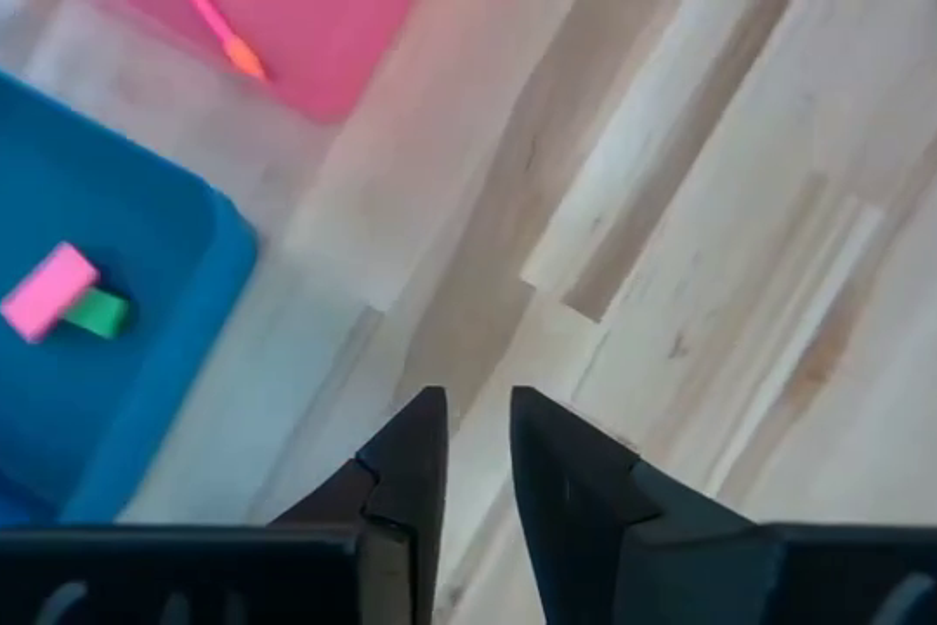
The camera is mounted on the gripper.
- the green eraser grasp width: 0.9 inches
